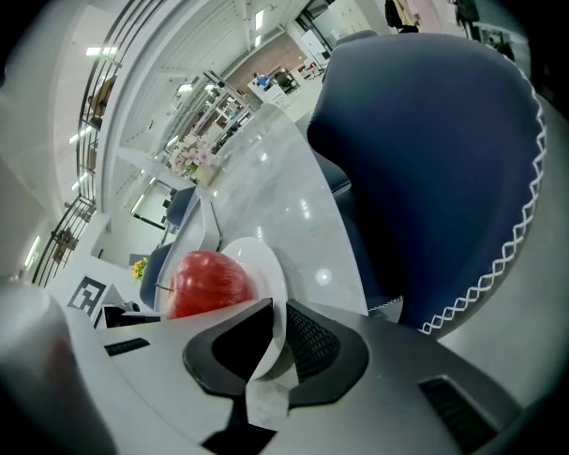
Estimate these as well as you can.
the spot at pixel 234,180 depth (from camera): 0.334 m
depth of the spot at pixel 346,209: 0.425 m
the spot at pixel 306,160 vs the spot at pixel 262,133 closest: the spot at pixel 306,160
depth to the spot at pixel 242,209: 0.239 m
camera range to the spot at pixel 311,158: 0.180 m
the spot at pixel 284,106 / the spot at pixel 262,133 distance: 5.211 m
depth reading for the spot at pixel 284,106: 3.947 m
